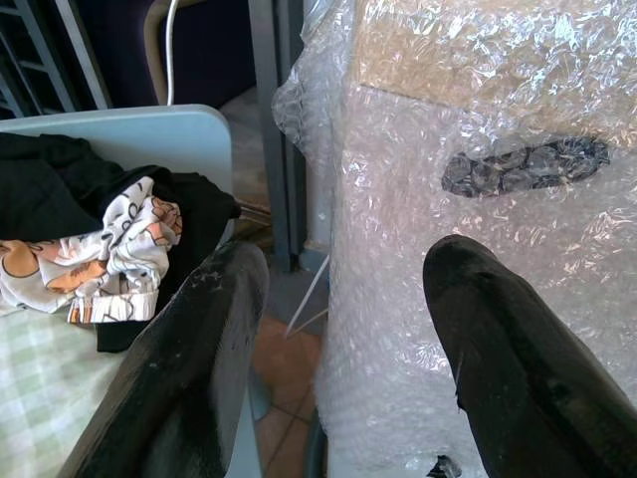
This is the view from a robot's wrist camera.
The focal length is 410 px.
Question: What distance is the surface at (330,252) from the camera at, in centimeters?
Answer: 25.9cm.

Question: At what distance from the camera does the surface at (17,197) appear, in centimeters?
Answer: 32.6cm.

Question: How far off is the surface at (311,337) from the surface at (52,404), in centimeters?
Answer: 65.6cm.

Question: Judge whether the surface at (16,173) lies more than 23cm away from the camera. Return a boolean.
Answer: True

